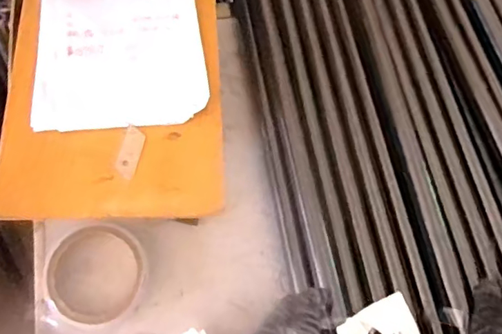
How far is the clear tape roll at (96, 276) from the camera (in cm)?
49.9
